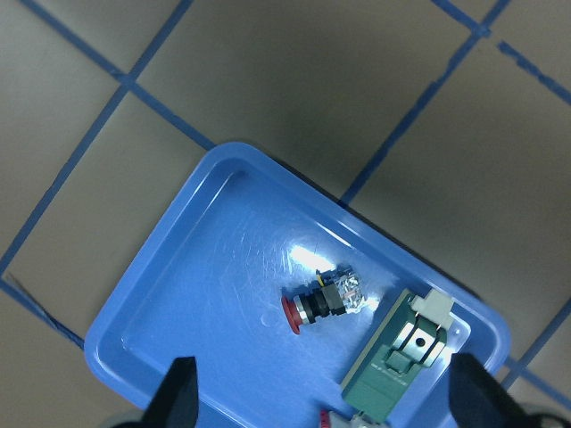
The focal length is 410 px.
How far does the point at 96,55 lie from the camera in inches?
15.65

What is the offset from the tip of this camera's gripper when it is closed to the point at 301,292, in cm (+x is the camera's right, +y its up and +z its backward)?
(0.0, -1.8, -24.6)

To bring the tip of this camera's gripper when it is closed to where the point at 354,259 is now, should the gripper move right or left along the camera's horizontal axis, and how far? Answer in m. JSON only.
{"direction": "right", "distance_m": 0.052}

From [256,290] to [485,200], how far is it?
0.783 feet

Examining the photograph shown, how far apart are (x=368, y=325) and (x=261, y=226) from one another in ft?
0.471

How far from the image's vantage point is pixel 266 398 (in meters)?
0.414

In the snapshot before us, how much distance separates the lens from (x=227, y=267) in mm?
406

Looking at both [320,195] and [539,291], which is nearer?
[320,195]

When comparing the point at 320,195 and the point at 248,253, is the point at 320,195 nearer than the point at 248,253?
Yes

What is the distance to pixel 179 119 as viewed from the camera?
1.313ft

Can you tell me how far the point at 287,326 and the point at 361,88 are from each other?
0.794 ft

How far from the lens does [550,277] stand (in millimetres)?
401

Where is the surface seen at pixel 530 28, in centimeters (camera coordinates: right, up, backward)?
(22.7, 17.6, -38.7)

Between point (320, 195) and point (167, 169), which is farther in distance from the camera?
point (167, 169)

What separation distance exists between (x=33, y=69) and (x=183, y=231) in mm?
215

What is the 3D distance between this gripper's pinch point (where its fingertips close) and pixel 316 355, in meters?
0.263

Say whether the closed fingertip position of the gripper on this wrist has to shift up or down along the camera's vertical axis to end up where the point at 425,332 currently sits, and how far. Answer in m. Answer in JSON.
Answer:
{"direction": "down", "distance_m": 0.043}

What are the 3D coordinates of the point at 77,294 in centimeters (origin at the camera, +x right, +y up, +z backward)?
(-21.1, -7.9, -41.3)

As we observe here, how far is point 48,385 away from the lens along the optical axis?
42.1cm

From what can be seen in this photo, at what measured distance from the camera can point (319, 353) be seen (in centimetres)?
40.9

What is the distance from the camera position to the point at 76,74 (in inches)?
15.71

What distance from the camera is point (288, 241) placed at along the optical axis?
403 mm

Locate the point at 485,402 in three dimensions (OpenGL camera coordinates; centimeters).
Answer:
(5.6, -5.3, -11.7)

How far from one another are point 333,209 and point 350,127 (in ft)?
0.280

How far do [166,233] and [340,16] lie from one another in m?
0.260
